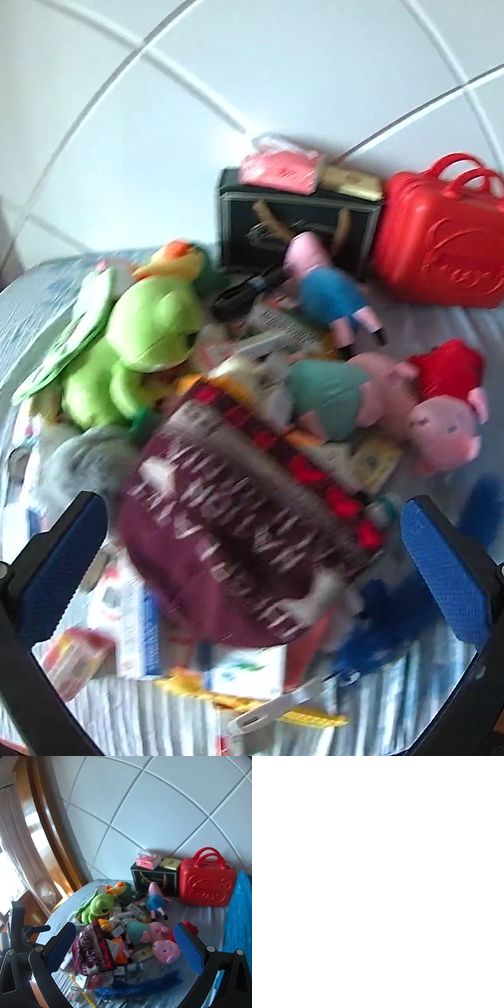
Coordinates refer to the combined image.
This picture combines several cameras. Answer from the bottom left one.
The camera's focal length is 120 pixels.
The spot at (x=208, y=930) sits 0.425 m from the camera.
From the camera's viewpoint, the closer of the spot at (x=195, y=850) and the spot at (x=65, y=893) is the spot at (x=195, y=850).
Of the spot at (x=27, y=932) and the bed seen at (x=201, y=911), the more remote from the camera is the bed seen at (x=201, y=911).
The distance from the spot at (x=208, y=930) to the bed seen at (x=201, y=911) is 0.125 m.
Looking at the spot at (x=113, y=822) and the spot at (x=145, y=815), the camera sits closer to the spot at (x=145, y=815).
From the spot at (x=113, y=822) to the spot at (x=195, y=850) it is 0.527 m.
